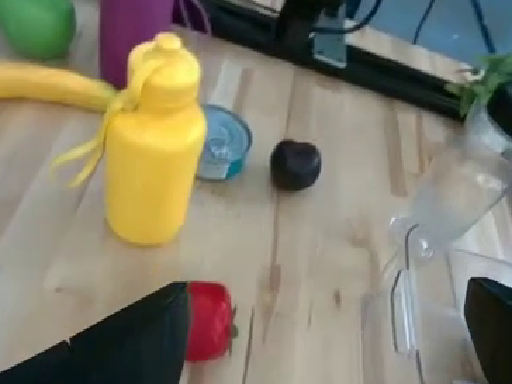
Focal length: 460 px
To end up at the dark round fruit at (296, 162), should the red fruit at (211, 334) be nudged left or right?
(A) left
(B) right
B
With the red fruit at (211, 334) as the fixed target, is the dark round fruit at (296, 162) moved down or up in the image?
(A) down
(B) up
A
